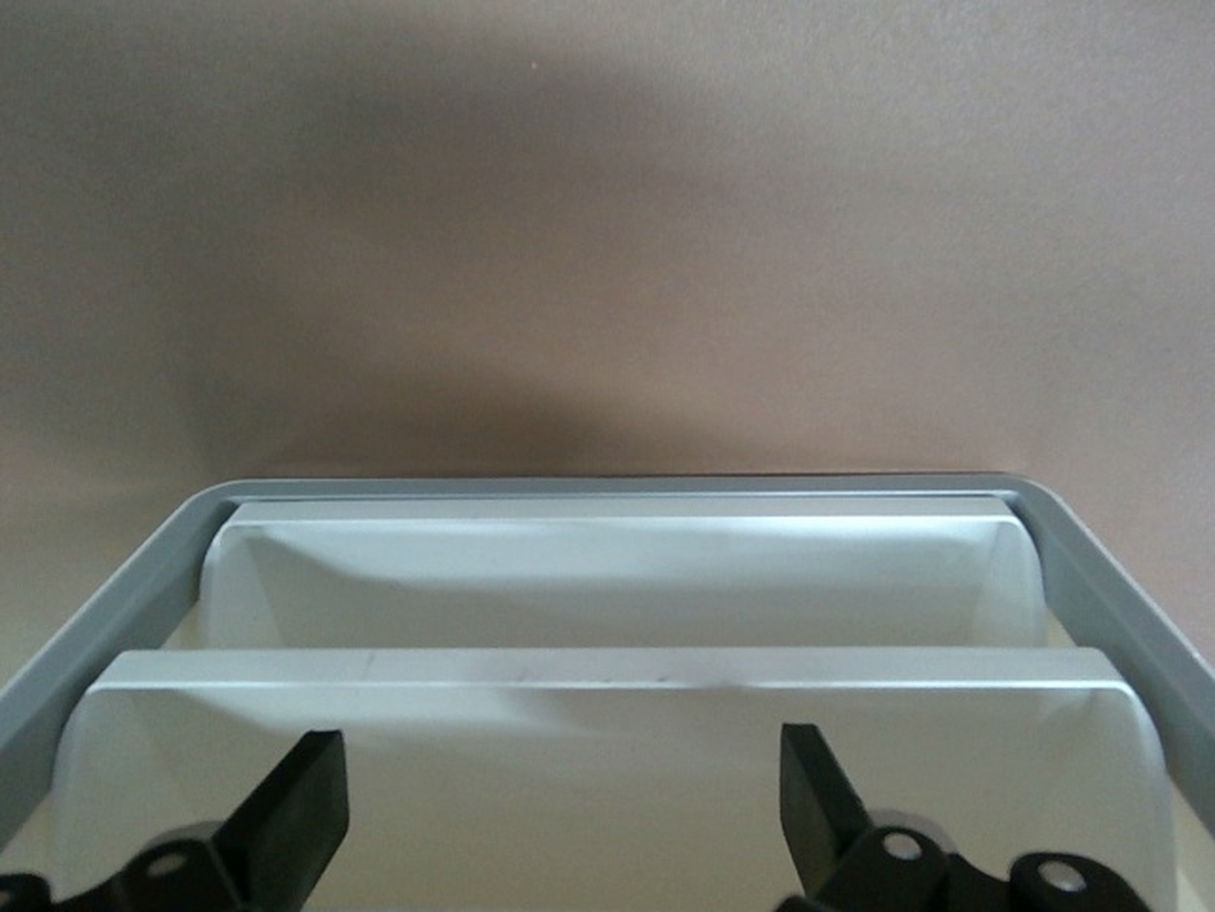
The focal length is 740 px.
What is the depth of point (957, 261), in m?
0.206
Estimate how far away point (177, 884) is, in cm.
9.9
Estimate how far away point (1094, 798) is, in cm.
17.1
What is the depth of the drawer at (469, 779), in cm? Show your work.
Physical size ≈ 25.1 cm
Endpoints: (56, 779), (1168, 779)
Size in the image = 1168 - 56 = 1112 px
Depth = focal length · physical size / size in the image = 740 · 25.1 / 1112 = 16.7 cm
